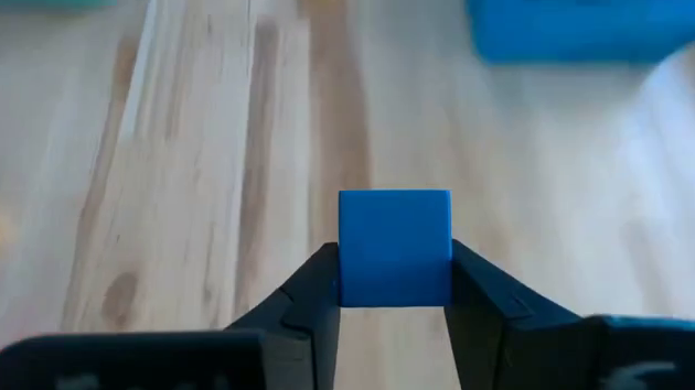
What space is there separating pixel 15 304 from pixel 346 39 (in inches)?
11.12

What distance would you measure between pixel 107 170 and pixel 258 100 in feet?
0.365

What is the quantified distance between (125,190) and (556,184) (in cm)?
29.8

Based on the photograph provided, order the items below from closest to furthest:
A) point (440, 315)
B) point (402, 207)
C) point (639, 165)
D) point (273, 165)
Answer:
point (402, 207)
point (440, 315)
point (273, 165)
point (639, 165)

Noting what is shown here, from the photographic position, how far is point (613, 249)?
243 mm

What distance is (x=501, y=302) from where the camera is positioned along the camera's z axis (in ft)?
0.222

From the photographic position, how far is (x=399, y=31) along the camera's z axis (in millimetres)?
303

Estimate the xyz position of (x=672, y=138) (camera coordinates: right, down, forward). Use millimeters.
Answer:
(260, -46, 281)

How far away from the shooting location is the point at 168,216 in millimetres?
229

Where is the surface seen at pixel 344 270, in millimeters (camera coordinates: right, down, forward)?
(-1, 20, 93)

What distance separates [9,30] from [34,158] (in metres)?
0.119

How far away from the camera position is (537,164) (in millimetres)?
263

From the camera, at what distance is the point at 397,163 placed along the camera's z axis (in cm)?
25.5

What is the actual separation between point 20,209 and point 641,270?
0.407 metres

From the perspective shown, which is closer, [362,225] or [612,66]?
[362,225]

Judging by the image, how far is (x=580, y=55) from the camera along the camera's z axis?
0.283 m

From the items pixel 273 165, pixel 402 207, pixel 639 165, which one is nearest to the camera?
pixel 402 207

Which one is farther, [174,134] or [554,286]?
[174,134]

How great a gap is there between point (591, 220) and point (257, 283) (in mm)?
233

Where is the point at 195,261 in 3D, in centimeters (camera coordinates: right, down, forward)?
(-9.3, 4.1, 22.0)

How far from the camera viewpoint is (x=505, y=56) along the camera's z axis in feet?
0.940

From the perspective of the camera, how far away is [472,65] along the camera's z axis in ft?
0.963
